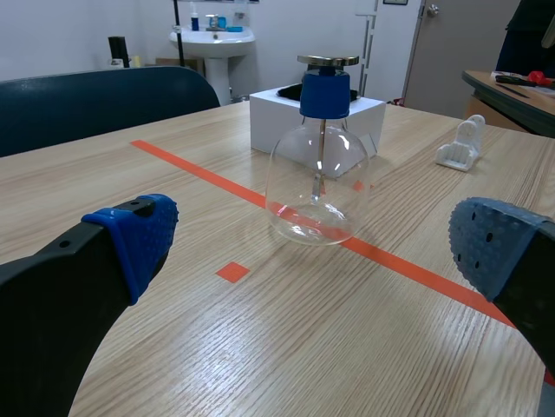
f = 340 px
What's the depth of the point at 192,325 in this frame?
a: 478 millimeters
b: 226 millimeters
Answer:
b
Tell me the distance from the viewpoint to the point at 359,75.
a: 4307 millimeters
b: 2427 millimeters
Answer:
b
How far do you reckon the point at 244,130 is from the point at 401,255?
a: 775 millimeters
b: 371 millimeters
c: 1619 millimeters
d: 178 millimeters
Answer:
b
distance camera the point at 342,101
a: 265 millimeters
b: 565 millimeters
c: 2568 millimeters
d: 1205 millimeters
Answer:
a
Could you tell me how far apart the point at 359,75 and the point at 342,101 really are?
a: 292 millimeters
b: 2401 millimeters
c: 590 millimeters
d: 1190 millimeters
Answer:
b
